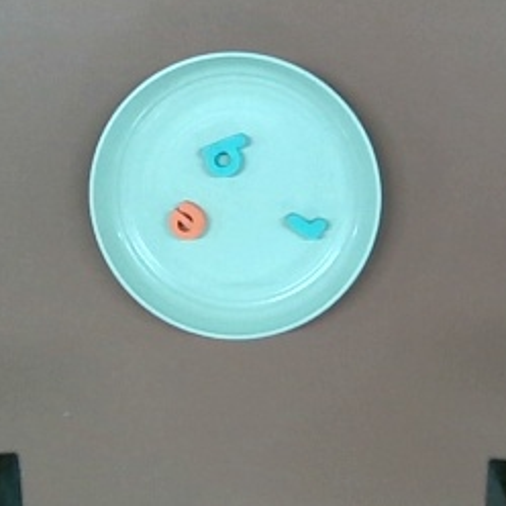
Let's figure out how wide the green plate is. Answer in meters.
0.198 metres

